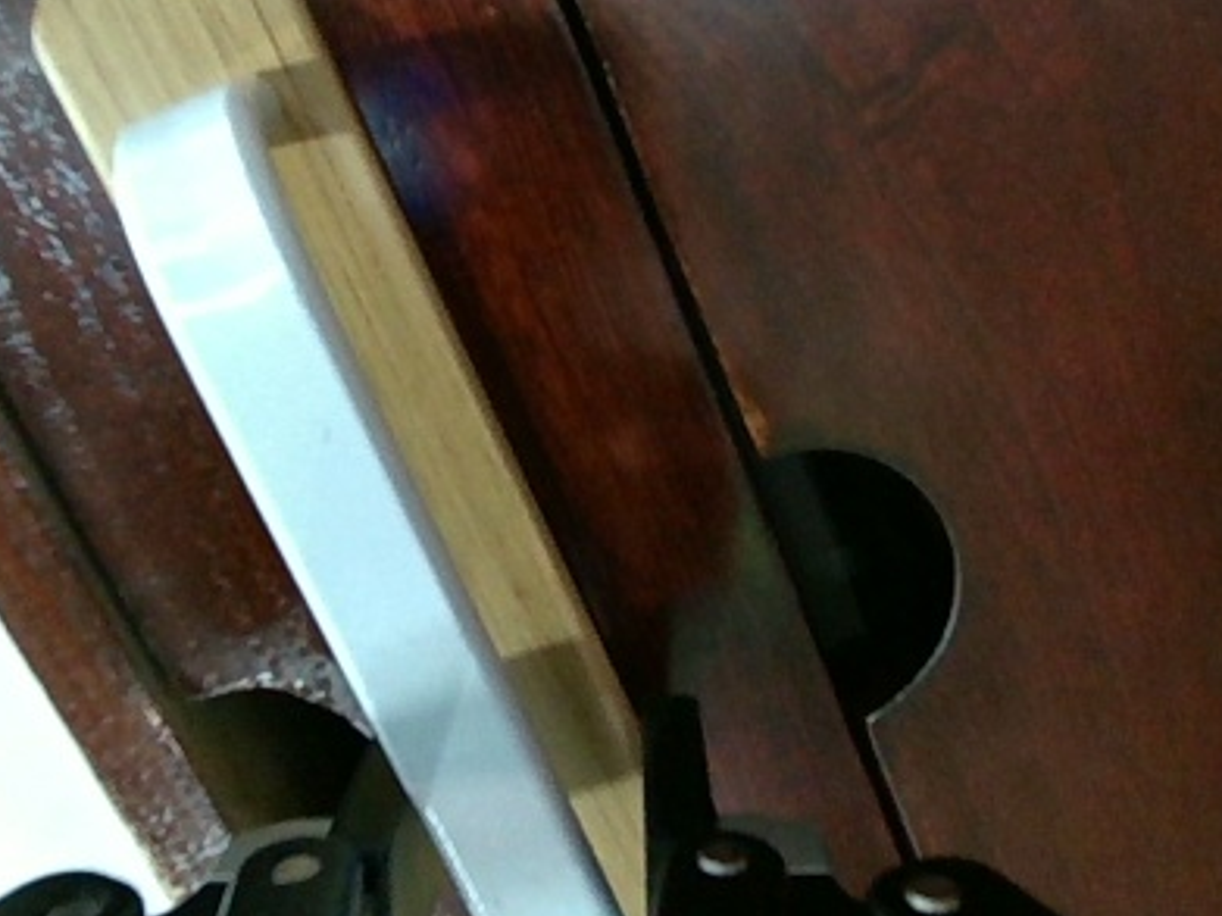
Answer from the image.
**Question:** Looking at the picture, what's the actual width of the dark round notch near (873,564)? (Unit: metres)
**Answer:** 0.022 metres

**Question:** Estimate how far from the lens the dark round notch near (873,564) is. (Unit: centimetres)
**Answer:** 16.2 centimetres

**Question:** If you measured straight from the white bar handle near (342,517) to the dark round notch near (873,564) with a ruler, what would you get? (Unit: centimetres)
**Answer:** 7.7 centimetres

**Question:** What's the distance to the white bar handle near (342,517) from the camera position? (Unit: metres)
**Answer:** 0.117 metres

